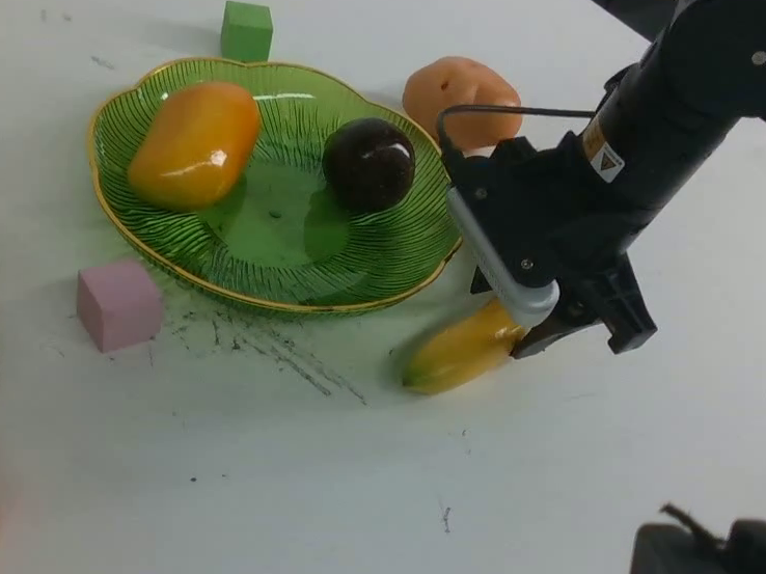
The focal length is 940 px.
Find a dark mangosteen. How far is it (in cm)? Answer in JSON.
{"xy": [368, 162], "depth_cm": 60.5}
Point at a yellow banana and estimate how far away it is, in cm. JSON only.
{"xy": [453, 353], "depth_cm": 54.2}
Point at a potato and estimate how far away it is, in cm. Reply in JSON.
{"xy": [460, 90], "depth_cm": 69.5}
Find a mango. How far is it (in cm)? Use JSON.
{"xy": [193, 144], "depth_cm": 57.9}
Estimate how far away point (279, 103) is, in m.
0.676
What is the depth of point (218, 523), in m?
0.484
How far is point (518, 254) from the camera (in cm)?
47.5
